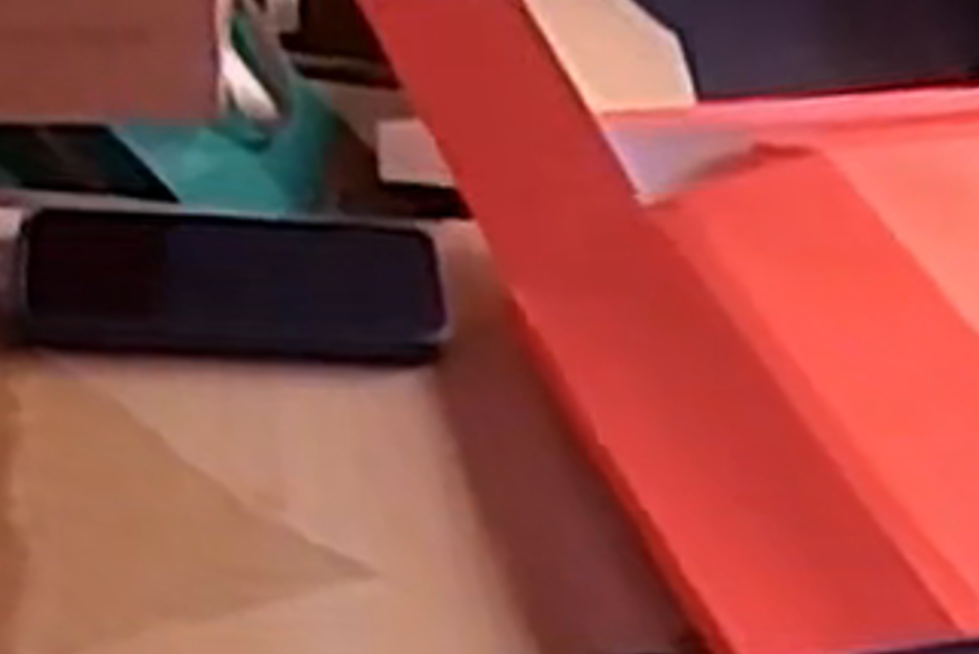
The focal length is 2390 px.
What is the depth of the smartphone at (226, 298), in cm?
86.0
